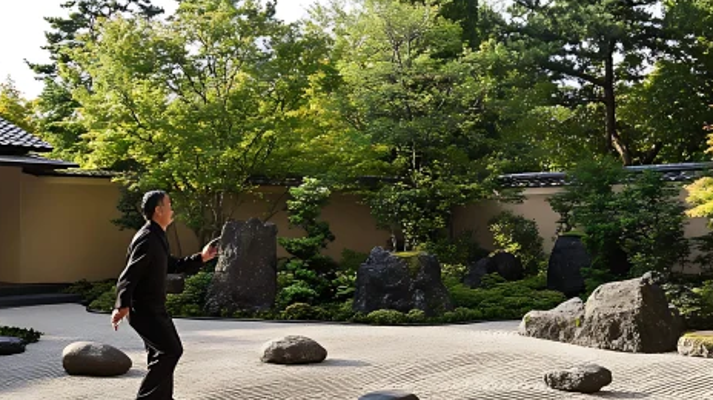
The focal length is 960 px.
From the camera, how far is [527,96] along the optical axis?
20.7 m

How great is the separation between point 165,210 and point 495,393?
3173mm

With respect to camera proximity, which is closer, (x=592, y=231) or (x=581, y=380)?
(x=581, y=380)

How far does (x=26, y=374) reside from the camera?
8.71 meters

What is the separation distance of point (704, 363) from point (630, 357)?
784 millimetres

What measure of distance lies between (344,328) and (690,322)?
4.44 meters

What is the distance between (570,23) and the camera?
78.3ft

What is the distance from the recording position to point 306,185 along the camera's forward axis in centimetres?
1705

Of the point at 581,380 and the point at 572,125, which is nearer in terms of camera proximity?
the point at 581,380

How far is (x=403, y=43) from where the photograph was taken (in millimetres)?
18784

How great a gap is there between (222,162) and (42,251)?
4.75m

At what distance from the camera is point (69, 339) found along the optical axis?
11463mm

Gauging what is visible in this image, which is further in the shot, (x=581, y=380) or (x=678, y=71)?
(x=678, y=71)

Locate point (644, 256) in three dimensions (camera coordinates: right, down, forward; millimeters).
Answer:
(4489, 882, 15065)

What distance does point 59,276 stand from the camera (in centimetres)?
1889

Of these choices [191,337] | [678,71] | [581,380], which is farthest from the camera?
[678,71]

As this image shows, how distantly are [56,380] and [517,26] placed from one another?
61.6ft

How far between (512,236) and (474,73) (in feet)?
12.0

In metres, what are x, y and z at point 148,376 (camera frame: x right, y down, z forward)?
(-1.49, 1.26, 6.75)

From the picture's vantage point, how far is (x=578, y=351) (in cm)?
1041

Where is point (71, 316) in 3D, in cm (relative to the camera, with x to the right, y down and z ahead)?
(-437, 177, 1442)

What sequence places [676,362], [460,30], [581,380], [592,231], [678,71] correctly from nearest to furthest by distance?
[581,380] < [676,362] < [592,231] < [460,30] < [678,71]

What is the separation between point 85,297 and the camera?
16745 millimetres
